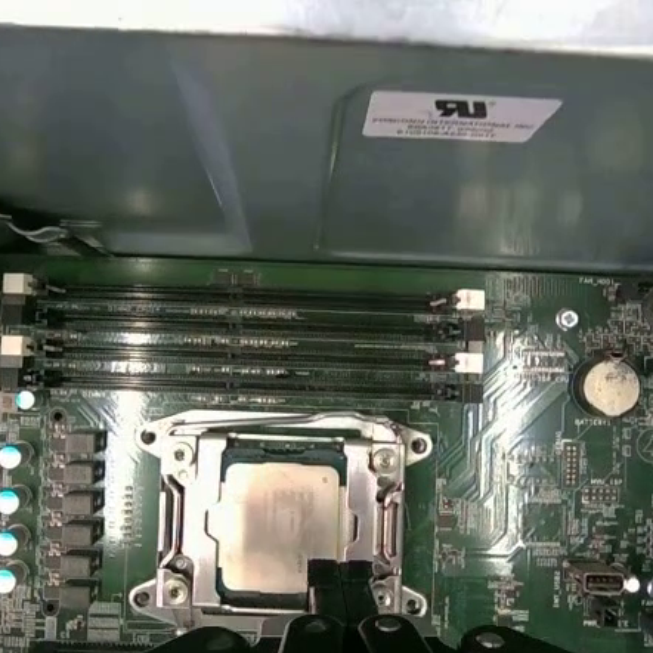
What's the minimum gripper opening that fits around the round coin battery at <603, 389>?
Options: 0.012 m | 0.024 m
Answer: 0.024 m
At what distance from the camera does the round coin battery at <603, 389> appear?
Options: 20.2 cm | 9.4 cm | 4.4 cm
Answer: 20.2 cm
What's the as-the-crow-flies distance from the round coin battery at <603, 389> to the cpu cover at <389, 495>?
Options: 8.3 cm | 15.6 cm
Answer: 8.3 cm
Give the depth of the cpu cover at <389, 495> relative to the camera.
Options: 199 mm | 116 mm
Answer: 199 mm
